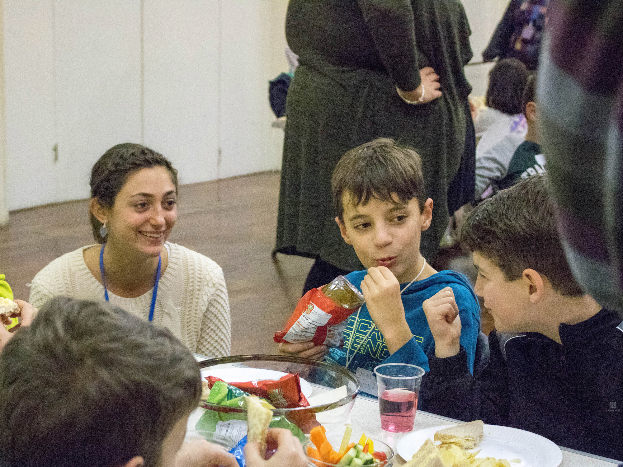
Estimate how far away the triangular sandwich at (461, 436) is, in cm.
290.9
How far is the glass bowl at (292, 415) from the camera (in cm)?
289.6
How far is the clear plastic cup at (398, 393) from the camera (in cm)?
295.3
